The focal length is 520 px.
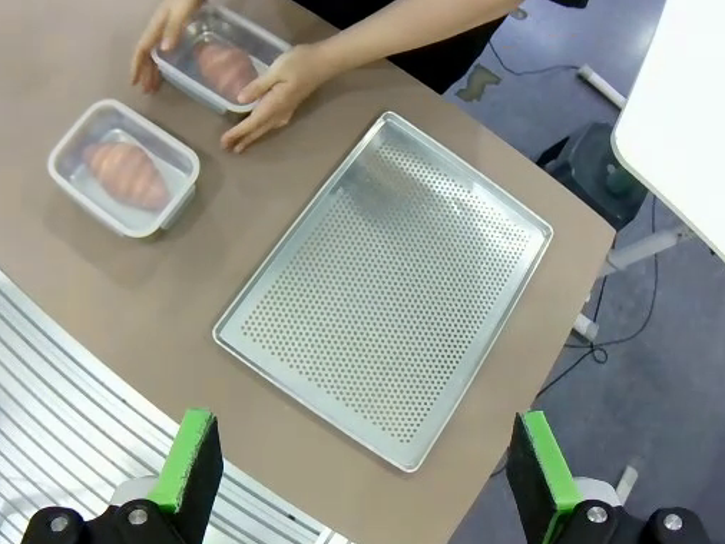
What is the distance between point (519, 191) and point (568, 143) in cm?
79.0

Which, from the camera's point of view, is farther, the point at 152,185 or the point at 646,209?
the point at 646,209

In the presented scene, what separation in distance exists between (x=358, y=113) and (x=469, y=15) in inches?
8.87

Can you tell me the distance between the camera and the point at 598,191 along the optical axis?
133.6 cm

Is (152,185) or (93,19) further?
(93,19)

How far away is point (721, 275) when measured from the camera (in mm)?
1868

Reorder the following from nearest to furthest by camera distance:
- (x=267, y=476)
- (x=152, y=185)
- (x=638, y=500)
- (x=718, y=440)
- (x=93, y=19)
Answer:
1. (x=267, y=476)
2. (x=152, y=185)
3. (x=93, y=19)
4. (x=638, y=500)
5. (x=718, y=440)

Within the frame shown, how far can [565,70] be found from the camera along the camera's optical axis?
6.469 ft

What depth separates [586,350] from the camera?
167.6 cm

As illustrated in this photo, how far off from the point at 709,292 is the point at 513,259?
1672 millimetres

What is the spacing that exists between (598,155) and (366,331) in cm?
105.1

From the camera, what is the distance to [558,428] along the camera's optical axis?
159.6 centimetres

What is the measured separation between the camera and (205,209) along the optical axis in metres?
0.660

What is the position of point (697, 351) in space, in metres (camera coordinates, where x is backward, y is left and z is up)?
(-1.760, -1.336, -0.317)

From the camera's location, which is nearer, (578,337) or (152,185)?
(152,185)

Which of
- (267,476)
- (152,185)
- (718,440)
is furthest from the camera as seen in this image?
(718,440)

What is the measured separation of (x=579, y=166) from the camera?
4.385ft

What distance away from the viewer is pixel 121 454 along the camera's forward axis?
27.08 inches

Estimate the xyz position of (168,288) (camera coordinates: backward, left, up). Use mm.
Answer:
(-628, 246, -21)

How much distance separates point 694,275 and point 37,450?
222.2cm

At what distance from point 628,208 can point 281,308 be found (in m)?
1.120

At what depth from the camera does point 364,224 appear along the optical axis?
2.268 ft

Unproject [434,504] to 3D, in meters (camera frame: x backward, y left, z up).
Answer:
(-0.619, -0.093, -0.300)
